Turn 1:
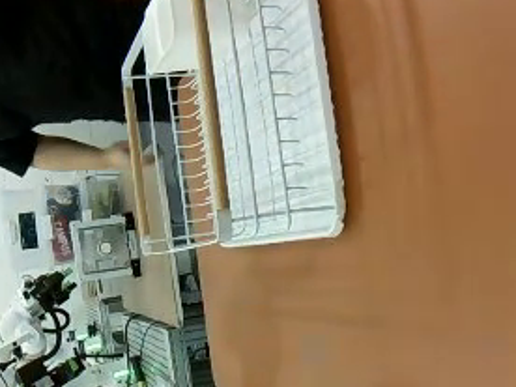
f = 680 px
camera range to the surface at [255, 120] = 100.0 cm
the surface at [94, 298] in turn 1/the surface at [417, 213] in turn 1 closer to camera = the surface at [417, 213] in turn 1
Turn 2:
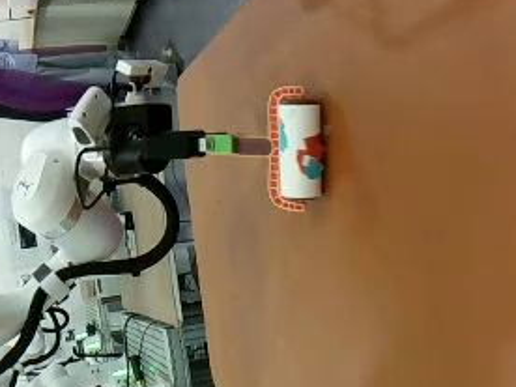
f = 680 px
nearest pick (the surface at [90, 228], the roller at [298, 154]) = the roller at [298, 154]
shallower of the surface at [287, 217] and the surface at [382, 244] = the surface at [382, 244]
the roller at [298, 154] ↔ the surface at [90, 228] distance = 35.6 cm
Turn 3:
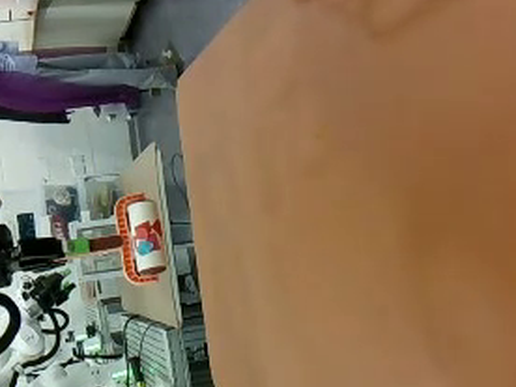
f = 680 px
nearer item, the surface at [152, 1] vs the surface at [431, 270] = the surface at [431, 270]
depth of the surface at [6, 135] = 325.0 cm
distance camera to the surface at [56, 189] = 317.8 cm
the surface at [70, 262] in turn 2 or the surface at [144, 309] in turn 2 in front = the surface at [70, 262] in turn 2
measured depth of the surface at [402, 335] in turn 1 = 66.2 cm
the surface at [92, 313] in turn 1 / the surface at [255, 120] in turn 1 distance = 257.7 cm
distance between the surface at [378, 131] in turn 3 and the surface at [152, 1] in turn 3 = 354.8 cm
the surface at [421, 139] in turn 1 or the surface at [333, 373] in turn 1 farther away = the surface at [333, 373] in turn 1
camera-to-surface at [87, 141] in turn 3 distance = 337.9 cm
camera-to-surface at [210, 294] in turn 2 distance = 135.8 cm
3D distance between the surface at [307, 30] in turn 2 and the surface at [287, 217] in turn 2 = 26.4 cm
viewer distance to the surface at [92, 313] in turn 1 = 333.2 cm
